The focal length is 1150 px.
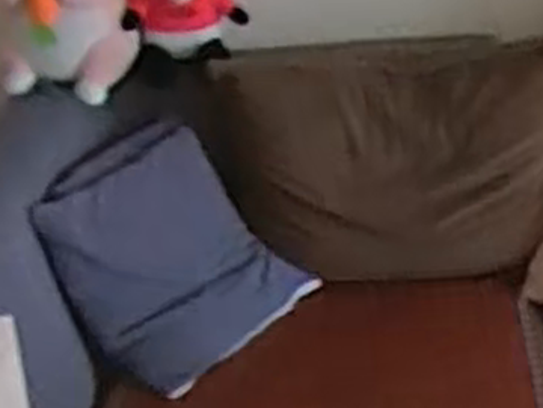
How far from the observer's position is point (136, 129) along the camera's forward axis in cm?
197.2

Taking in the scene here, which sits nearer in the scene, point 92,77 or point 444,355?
point 444,355

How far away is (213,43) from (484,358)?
714 mm

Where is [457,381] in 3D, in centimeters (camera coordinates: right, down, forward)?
(29.3, 28.0, 179.0)

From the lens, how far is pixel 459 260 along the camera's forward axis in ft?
6.36

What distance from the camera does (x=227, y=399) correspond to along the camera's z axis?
1799 millimetres

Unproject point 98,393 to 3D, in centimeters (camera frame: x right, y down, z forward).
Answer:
(-26.1, 28.7, 176.9)

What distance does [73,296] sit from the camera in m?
1.81

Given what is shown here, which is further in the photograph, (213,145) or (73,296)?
(213,145)

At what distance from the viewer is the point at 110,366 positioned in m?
1.77

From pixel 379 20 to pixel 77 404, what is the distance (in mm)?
1107

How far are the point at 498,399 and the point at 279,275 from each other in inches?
17.96

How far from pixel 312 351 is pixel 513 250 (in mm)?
377

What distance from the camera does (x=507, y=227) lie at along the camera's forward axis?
188.4 centimetres

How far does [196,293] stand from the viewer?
1819 mm

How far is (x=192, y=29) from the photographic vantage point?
6.685 feet

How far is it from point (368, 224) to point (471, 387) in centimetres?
35.5

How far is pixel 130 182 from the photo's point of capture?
1.91 meters

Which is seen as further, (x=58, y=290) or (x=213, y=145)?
(x=213, y=145)

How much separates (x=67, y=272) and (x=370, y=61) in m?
0.60

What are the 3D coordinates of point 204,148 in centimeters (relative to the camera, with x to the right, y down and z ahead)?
(-11.5, -9.5, 200.2)
